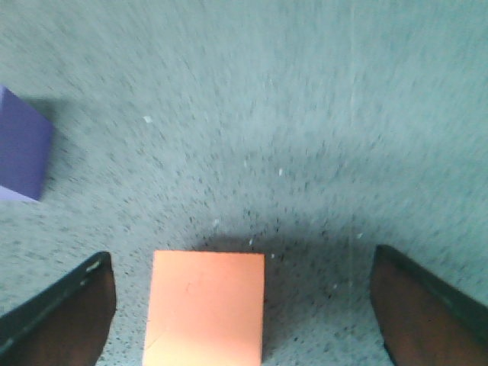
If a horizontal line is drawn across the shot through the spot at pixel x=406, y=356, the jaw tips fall above it.
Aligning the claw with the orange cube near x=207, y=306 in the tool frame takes 0.021 m to the left and 0.058 m down.
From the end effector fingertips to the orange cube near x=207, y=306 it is 0.084 m.
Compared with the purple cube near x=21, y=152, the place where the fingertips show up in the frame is lower.
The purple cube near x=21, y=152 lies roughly 0.204 m from the fingertips.
